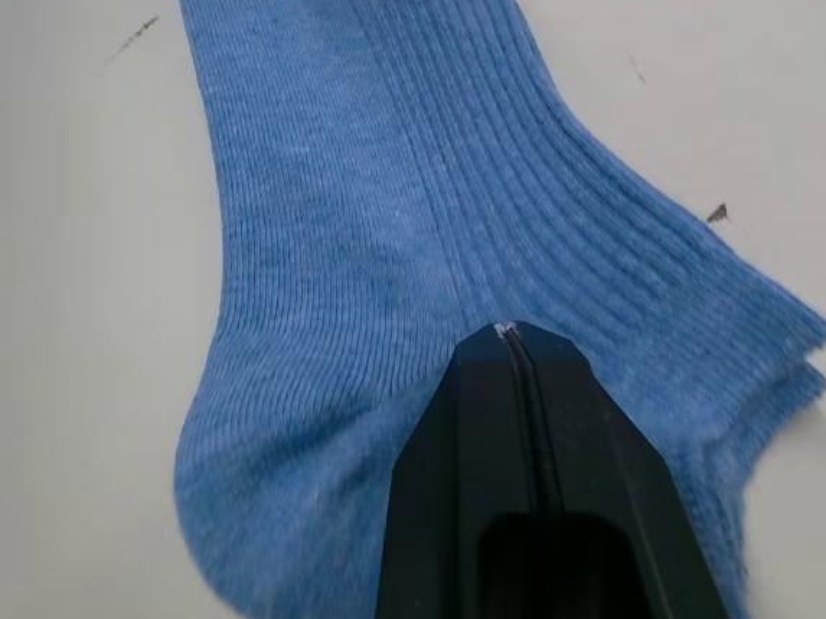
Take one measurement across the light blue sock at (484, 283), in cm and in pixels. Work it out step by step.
True size ≈ 9.5 cm
Endpoints: (223, 286), (768, 280)
Size in pixels = √((768 - 223)² + (286 - 280)²) = 545 px
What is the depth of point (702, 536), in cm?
7.8
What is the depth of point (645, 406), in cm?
9.0
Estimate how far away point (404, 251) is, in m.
0.108
